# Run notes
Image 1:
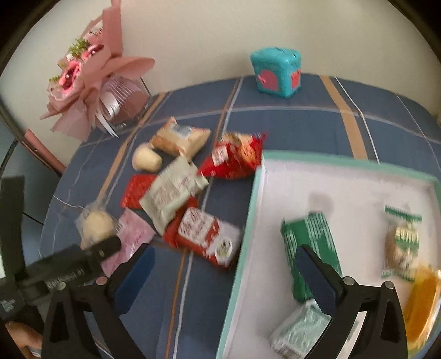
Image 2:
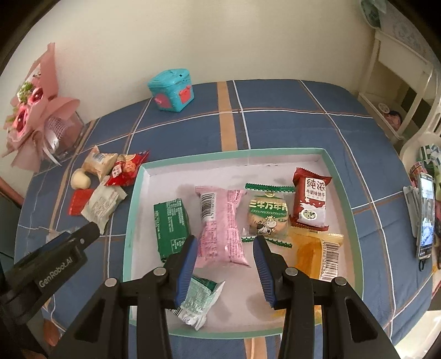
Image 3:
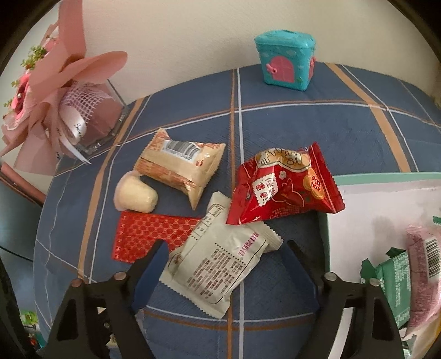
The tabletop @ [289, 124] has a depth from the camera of 170mm.
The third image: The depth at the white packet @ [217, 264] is 109mm.
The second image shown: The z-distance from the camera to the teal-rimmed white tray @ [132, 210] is 211mm.
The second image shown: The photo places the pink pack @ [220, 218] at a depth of 177mm.
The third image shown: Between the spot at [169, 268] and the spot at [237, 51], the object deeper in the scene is the spot at [237, 51].
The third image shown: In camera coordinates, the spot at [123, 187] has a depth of 152mm.
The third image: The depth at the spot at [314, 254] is 114mm.
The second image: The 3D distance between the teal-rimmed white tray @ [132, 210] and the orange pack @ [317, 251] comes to 232mm.
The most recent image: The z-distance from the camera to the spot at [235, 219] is 112mm.
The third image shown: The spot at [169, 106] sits 260mm from the camera.
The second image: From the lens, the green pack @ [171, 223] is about 196mm away.
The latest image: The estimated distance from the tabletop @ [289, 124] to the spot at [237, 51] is 216mm.
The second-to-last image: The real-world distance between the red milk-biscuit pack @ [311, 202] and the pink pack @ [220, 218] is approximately 114mm.
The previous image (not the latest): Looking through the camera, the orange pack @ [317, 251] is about 143mm away.
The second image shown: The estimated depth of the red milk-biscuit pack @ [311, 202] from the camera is 190mm.
